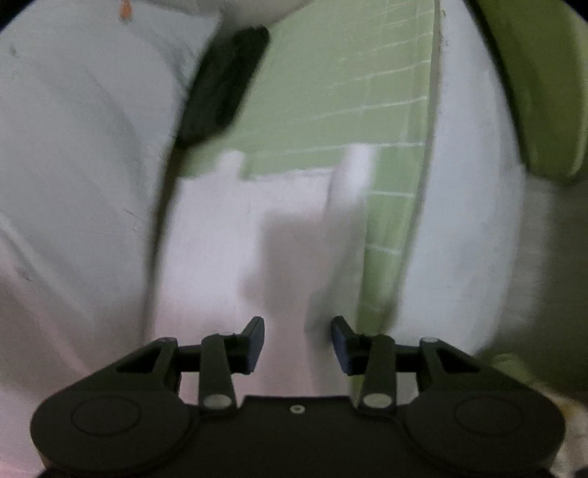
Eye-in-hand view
Point 167,300: more than 90 centimeters from the lens or not?
nope
Point 391,228 vs point 83,178: is the first one nearer the camera?
yep
Estimate, in the real 3D scene, the distance from point 167,300 to point 391,228.
40.0 centimeters
What's the camera's distance to point 183,448?
3.9 centimeters
